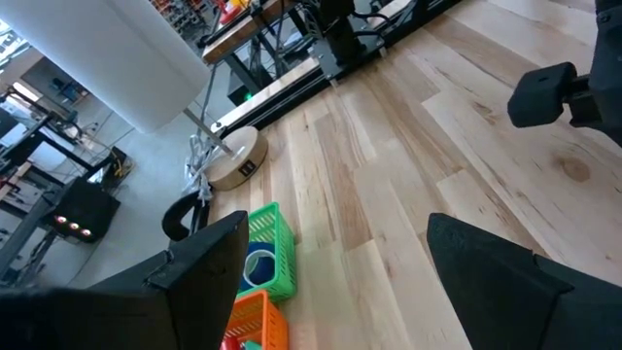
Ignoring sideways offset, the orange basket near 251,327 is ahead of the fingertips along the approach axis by 18.1 cm.
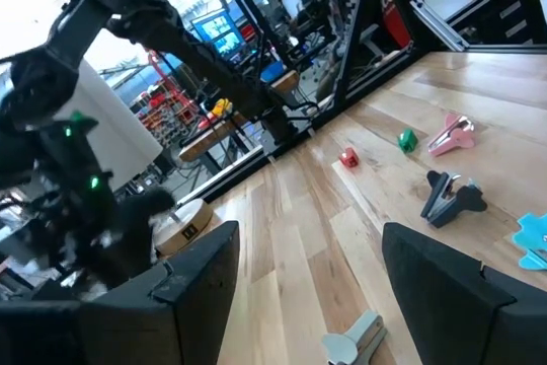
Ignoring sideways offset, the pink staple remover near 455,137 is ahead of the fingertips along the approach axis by 28.1 cm.
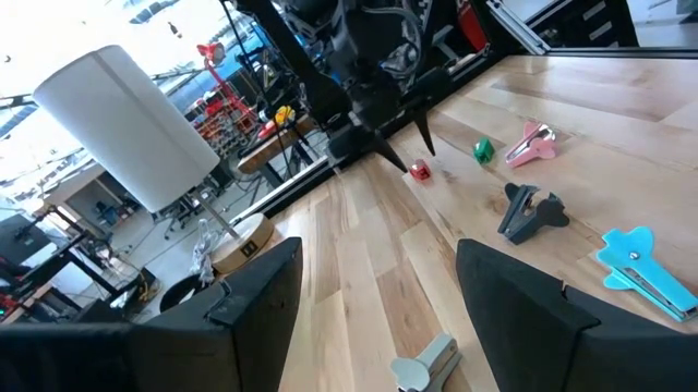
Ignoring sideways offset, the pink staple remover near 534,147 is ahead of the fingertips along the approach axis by 28.1 cm.
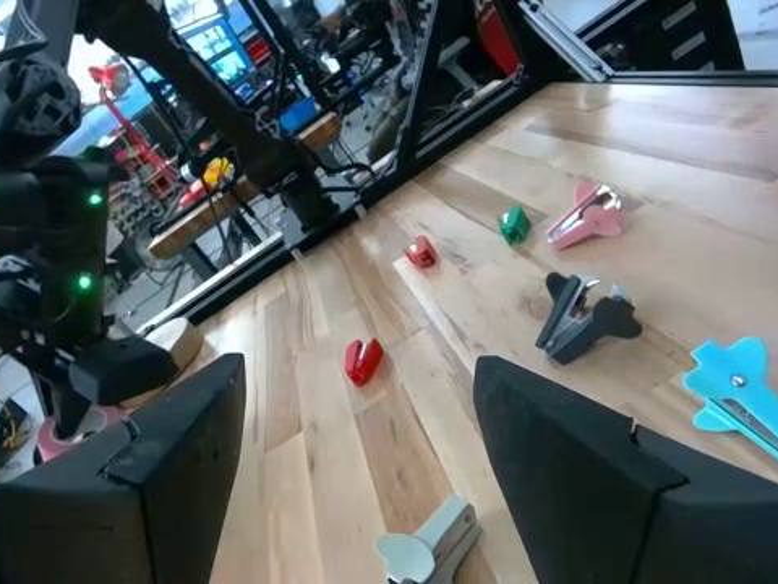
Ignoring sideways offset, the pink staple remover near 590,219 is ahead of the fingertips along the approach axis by 28.1 cm.
